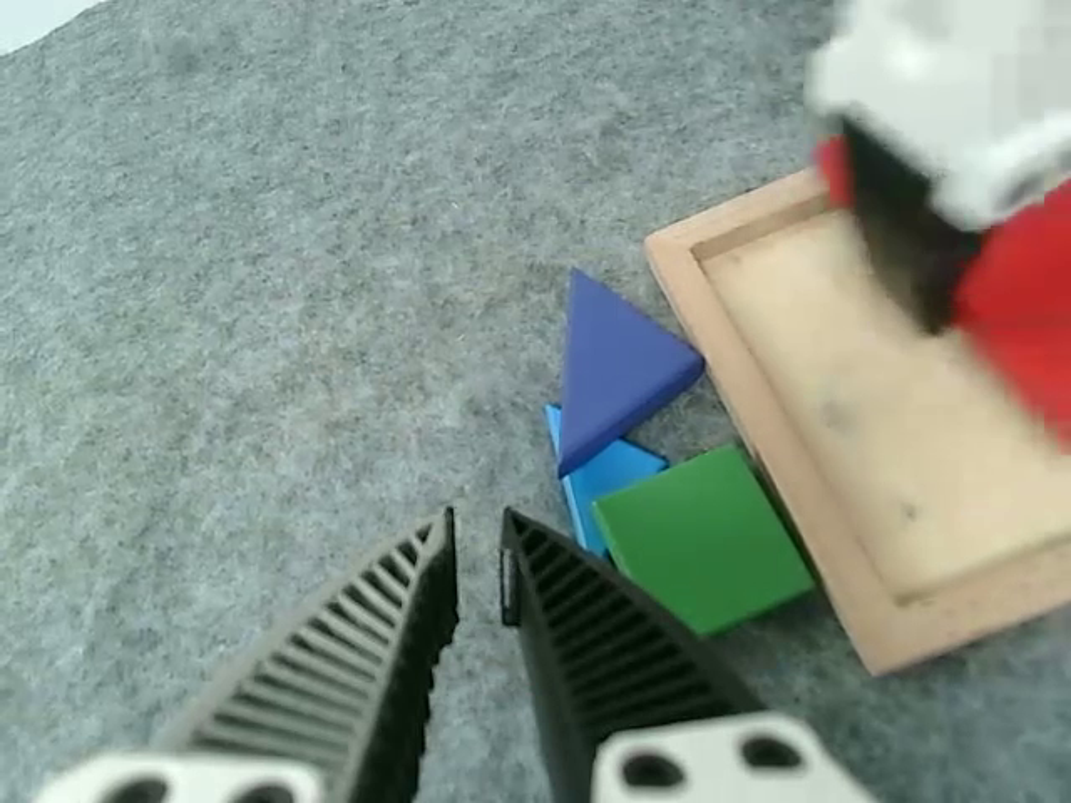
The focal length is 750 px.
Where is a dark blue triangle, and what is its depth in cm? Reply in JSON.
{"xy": [618, 358], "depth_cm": 19.2}
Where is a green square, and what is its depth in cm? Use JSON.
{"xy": [703, 536], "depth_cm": 16.2}
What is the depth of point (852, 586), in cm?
15.7
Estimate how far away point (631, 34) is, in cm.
26.5
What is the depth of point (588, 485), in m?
0.180
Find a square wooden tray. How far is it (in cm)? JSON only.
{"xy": [787, 435], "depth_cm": 17.6}
